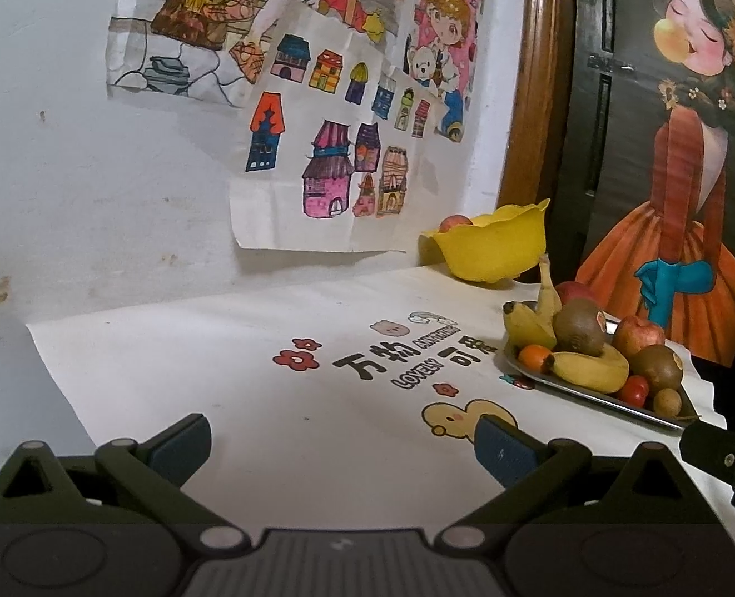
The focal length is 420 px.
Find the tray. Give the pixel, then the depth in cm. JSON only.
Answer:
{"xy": [575, 389], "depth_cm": 29.3}

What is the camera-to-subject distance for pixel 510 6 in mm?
695

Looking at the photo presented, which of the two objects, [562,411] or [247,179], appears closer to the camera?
[562,411]

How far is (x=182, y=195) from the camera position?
12.39 inches

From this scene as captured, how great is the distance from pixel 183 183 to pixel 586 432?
370mm

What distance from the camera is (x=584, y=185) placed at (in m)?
0.904

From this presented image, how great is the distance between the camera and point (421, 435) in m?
0.223

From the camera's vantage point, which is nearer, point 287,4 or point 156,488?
point 156,488

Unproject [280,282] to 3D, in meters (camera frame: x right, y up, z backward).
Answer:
(-0.094, 0.018, -0.441)

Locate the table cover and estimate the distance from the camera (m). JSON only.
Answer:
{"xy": [239, 365], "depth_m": 0.257}

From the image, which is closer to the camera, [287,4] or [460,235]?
[287,4]

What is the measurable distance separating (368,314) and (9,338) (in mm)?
329

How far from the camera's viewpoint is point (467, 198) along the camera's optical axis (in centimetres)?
83.5

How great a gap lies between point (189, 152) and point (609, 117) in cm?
99.0

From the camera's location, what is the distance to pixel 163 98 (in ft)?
0.880

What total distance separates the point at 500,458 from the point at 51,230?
30.2 centimetres

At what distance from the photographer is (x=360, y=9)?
0.405 metres

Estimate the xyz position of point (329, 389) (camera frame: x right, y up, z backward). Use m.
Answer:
(-0.023, -0.057, -0.253)

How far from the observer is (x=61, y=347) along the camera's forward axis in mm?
213
